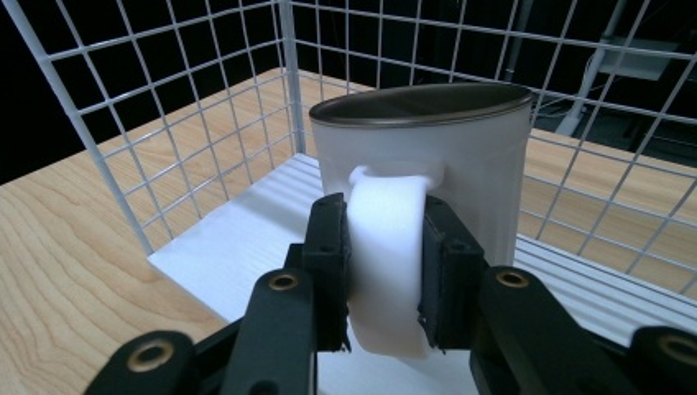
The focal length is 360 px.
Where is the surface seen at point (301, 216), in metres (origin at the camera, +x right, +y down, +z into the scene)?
(-0.034, 0.014, 0.262)

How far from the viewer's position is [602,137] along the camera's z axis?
173.4 centimetres

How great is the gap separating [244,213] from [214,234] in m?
0.03

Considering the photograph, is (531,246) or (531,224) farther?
(531,224)

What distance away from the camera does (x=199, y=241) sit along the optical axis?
24.4cm

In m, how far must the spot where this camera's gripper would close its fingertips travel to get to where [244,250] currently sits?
0.15

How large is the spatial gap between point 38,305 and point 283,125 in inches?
10.19

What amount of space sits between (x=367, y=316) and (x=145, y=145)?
369 mm

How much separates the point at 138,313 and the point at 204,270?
4.6 cm

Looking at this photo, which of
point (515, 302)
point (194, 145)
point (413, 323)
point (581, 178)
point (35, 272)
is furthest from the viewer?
point (194, 145)

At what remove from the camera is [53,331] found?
0.21 m

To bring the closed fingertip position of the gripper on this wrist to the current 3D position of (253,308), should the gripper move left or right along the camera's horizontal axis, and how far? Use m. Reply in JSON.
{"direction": "left", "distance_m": 0.025}

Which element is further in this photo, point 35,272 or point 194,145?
point 194,145

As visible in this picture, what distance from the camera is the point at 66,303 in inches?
8.82

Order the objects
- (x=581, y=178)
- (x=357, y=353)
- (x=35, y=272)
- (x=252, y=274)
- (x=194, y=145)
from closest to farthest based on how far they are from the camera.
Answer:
(x=357, y=353)
(x=252, y=274)
(x=35, y=272)
(x=581, y=178)
(x=194, y=145)

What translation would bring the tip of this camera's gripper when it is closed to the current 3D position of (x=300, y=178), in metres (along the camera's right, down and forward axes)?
(-0.049, -0.022, 0.186)

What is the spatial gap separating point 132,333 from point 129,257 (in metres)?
0.07

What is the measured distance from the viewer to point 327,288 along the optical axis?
0.07 meters

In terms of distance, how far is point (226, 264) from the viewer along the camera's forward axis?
0.23 metres

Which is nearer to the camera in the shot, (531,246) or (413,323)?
(413,323)

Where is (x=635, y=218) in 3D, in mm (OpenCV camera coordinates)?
(216, 16, 266)

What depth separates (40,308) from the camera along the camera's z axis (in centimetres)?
22.2

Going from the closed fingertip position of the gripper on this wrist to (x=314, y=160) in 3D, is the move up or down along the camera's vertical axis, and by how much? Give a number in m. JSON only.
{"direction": "up", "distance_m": 0.039}

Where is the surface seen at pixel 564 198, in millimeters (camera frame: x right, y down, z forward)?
(175, 1, 287)

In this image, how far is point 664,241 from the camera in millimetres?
248

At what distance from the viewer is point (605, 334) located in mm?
184

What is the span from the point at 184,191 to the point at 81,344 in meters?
0.14
